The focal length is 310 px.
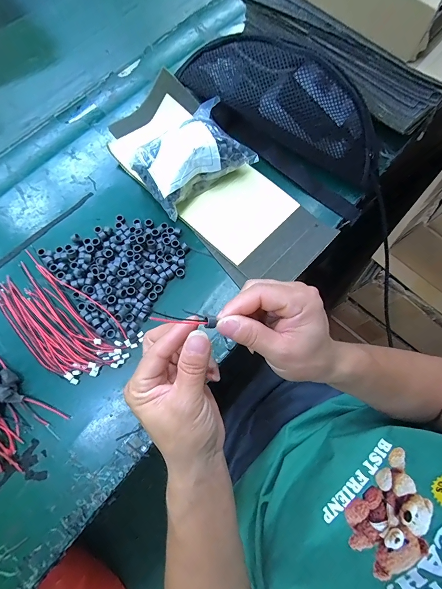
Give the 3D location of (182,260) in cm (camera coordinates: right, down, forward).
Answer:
(-4.5, -4.0, 37.0)

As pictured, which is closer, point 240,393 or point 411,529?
point 411,529

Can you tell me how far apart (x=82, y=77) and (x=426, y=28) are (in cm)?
44.1

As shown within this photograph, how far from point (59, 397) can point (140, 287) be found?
14.2 centimetres

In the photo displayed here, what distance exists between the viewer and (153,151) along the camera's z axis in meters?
0.37

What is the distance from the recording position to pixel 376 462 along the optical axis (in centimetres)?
29.3

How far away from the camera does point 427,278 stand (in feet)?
1.86

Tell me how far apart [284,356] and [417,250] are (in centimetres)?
44.6

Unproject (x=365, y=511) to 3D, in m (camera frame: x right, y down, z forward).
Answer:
(0.131, 0.197, 0.267)

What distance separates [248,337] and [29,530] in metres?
0.28

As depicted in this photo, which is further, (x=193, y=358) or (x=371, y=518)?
(x=371, y=518)

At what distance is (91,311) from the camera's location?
1.146 feet

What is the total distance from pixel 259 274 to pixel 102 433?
24.2 centimetres

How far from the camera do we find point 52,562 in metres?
0.28

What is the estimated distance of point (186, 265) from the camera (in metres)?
0.38

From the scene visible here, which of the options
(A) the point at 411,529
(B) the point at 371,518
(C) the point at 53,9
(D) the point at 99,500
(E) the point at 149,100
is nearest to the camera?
(A) the point at 411,529

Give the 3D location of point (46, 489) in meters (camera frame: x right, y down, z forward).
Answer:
(-0.168, 0.189, 0.300)

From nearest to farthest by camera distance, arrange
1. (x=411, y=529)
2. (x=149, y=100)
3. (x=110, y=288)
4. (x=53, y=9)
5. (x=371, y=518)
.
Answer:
(x=411, y=529) < (x=371, y=518) < (x=110, y=288) < (x=149, y=100) < (x=53, y=9)

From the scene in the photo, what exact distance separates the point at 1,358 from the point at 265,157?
15.75 inches

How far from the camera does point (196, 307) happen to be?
1.180 ft

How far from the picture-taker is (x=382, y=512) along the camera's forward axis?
0.25m

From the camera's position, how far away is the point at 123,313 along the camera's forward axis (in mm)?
349
